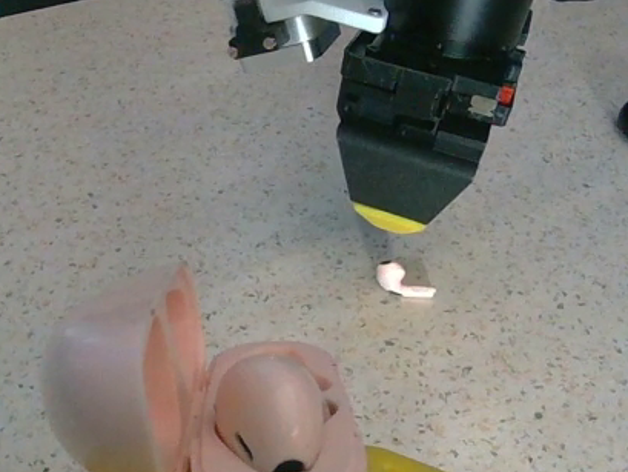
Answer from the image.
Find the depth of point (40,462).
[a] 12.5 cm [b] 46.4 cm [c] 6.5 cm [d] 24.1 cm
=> [d]
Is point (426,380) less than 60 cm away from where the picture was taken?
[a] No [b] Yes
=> [b]
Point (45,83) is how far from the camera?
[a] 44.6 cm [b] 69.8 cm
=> [a]
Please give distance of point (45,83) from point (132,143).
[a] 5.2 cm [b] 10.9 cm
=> [b]
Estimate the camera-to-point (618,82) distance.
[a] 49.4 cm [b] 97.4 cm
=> [a]
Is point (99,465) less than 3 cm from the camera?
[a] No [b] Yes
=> [a]
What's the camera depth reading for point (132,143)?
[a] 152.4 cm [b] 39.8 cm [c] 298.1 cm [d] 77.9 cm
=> [b]
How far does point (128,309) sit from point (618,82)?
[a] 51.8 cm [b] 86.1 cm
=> [a]
